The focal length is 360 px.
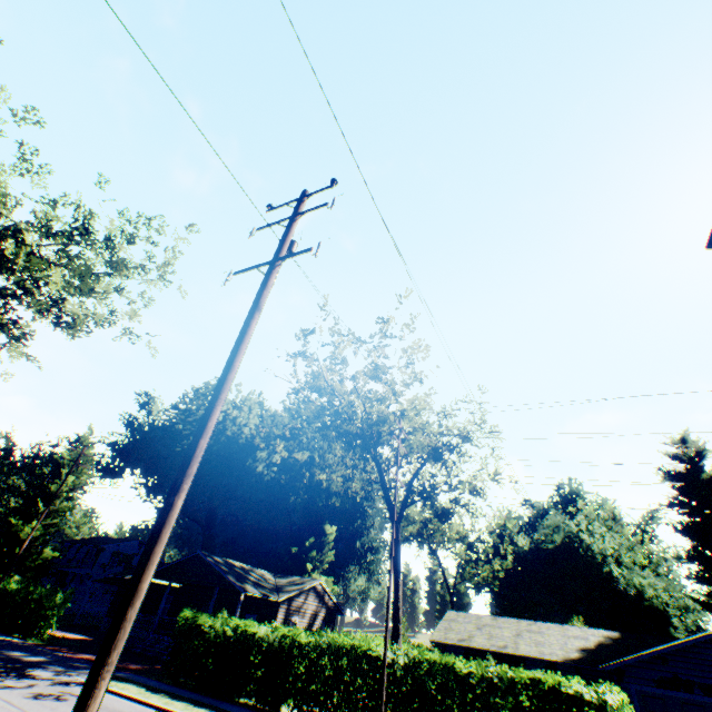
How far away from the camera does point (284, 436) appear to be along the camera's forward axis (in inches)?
2377

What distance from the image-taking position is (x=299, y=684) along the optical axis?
1645 centimetres

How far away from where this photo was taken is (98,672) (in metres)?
3.54

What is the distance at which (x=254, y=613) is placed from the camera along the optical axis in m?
29.5

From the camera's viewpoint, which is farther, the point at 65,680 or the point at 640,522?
the point at 640,522

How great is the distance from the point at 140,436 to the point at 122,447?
3234mm

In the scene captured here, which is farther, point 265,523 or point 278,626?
point 265,523

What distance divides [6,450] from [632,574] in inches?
3431

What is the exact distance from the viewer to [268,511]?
162 ft

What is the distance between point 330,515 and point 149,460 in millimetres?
29550

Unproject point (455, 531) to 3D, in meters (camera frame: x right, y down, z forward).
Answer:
(12.06, 21.23, 43.12)

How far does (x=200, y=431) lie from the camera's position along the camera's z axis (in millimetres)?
5129

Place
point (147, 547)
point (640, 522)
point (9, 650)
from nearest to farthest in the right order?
point (147, 547), point (9, 650), point (640, 522)

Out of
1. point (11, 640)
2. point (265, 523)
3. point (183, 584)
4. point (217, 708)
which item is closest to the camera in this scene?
point (217, 708)

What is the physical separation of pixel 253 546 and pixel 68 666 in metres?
42.1

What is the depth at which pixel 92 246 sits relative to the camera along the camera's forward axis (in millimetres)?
17281

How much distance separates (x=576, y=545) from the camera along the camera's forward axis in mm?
50344

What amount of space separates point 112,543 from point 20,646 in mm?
38469

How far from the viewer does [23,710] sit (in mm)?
10914

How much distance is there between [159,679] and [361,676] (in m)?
11.5

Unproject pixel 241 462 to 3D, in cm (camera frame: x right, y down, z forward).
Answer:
(-1689, 1573, 5272)

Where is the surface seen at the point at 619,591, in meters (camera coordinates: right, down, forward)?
(33.79, 30.22, 45.72)

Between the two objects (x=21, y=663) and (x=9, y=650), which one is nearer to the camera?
(x=21, y=663)
